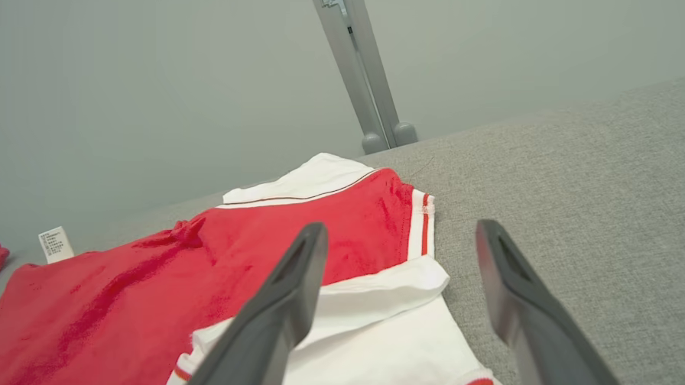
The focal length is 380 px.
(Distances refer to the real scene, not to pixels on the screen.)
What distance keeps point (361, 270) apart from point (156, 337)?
0.140 m

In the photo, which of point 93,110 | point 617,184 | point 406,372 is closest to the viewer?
point 406,372

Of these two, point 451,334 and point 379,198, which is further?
point 379,198

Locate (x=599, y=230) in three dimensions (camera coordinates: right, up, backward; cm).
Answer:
(14.8, -2.2, -20.0)

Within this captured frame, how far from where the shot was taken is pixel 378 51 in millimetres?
593

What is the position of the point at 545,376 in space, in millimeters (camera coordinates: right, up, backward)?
(36, -33, -62)

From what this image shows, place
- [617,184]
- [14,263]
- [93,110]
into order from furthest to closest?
[93,110] > [14,263] > [617,184]

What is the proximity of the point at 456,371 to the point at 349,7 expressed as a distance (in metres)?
0.535

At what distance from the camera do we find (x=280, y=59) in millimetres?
605

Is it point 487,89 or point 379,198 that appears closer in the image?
point 379,198

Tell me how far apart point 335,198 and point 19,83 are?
2.133 feet

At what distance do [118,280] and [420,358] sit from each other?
0.245 metres

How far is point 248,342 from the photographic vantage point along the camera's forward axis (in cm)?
7.3

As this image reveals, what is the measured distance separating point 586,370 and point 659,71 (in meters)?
0.697

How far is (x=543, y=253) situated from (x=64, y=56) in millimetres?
730

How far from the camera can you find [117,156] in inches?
28.82

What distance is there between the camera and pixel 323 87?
0.629 metres

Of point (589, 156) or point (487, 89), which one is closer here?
point (589, 156)

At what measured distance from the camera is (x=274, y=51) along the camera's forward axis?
60.0 centimetres

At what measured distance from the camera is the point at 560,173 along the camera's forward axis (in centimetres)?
25.1

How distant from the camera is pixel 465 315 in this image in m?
0.186

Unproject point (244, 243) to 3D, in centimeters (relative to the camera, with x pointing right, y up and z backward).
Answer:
(-7.3, -3.9, -29.2)

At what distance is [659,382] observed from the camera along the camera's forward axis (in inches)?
5.23
